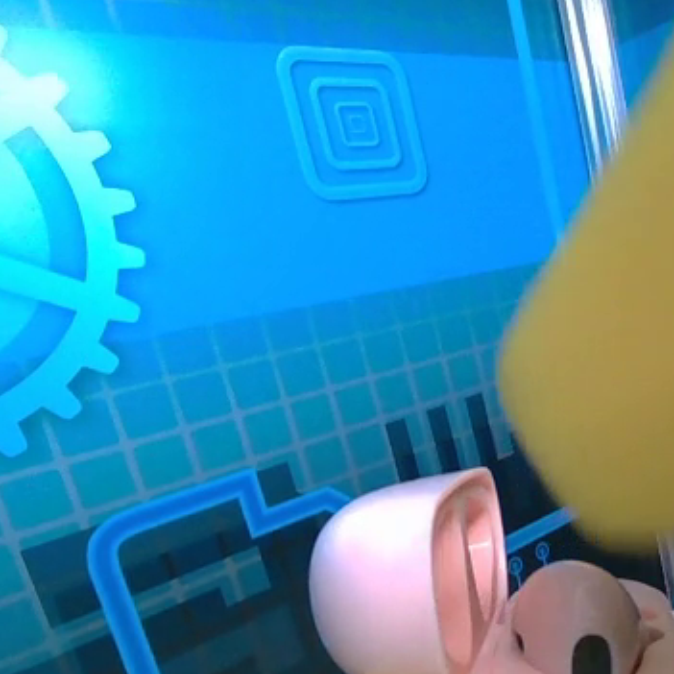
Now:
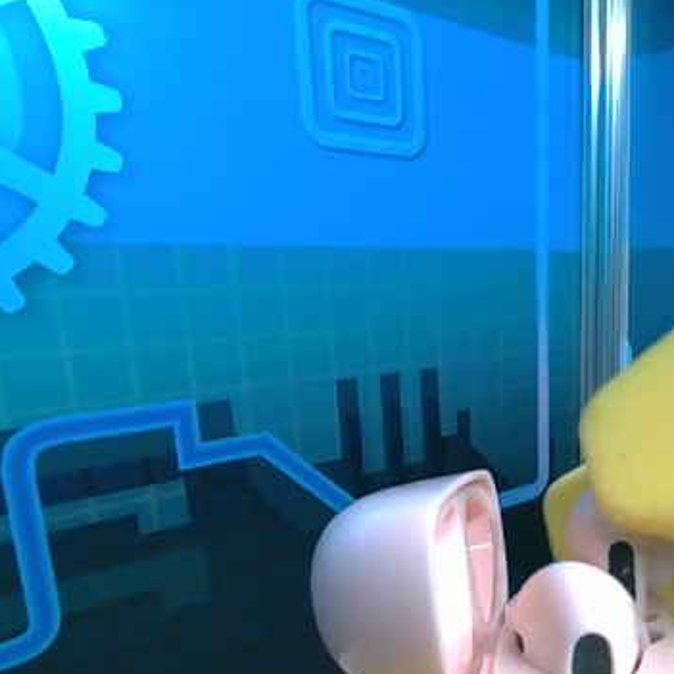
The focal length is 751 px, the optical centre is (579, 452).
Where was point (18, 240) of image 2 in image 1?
[65, 350]
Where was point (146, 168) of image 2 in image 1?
[168, 256]
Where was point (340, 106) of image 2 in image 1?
[338, 158]
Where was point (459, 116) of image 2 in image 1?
[456, 142]
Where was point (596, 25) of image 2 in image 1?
[574, 23]
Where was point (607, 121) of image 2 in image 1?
[603, 113]
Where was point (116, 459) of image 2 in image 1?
[191, 539]
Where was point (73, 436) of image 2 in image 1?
[148, 524]
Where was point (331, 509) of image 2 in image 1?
hidden
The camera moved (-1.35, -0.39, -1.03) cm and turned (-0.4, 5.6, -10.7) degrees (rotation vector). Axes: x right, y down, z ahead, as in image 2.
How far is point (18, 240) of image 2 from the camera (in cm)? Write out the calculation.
Match in image 1: (65, 350)
Lens distortion: too large to triangulate
Depth by eye ≈ 44.2 cm
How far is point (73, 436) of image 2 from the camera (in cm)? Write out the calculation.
Match in image 1: (148, 524)
Lens distortion: too large to triangulate
Depth by eye ≈ 47.9 cm
